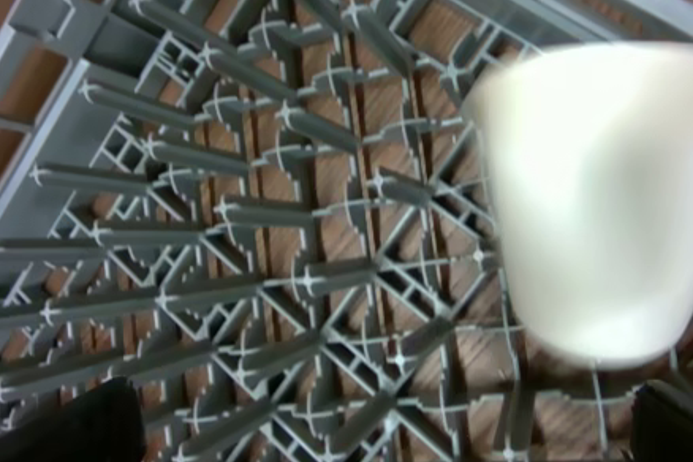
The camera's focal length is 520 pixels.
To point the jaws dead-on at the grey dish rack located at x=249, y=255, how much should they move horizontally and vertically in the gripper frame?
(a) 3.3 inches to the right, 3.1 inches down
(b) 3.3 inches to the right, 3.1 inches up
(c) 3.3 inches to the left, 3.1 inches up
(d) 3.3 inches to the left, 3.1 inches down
d
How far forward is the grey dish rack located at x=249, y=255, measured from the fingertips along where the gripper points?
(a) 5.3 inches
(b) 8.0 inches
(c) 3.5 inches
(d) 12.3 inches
b
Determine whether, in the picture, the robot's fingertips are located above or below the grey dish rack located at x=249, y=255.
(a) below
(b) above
a
